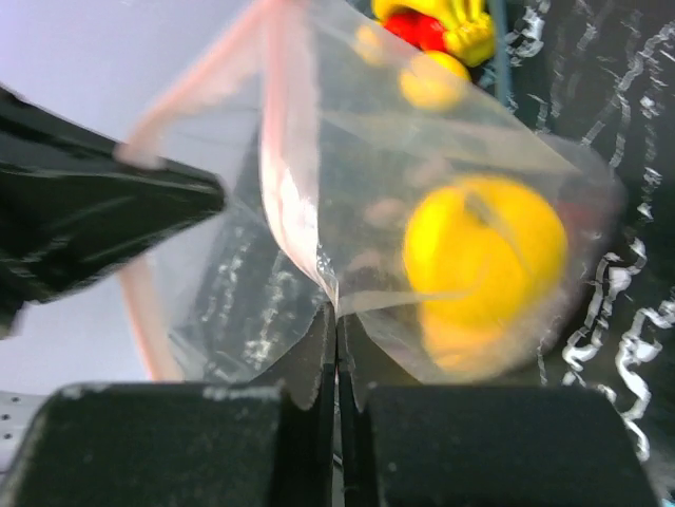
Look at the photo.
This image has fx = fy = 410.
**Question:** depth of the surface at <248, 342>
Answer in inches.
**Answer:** 26.4 in

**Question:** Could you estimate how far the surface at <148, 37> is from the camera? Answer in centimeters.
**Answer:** 71.1 cm

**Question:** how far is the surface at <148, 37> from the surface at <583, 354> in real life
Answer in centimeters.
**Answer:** 80.3 cm

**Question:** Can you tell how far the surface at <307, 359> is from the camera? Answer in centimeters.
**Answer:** 9.2 cm

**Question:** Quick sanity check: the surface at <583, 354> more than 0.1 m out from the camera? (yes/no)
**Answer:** yes

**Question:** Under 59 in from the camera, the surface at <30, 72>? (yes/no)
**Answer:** yes

